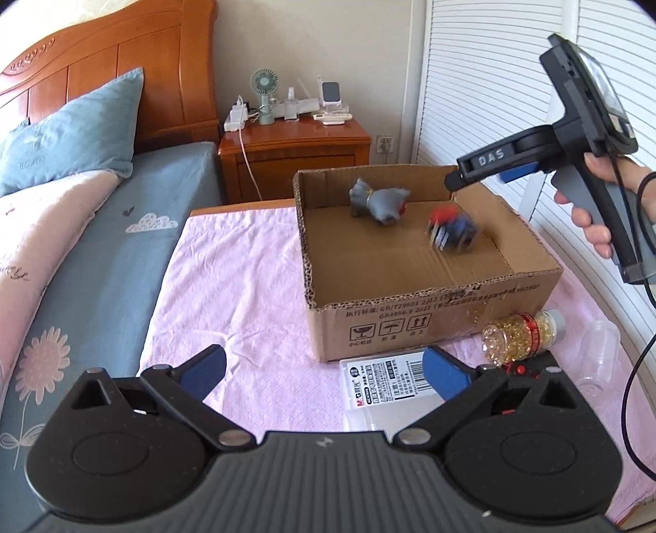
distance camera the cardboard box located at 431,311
About 0.234 meters
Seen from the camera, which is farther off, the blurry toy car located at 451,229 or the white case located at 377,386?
The blurry toy car
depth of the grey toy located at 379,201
About 0.376 meters
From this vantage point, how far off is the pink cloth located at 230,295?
About 0.327 meters
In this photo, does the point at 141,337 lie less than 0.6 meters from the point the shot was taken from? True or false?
True
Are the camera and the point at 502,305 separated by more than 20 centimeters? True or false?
True
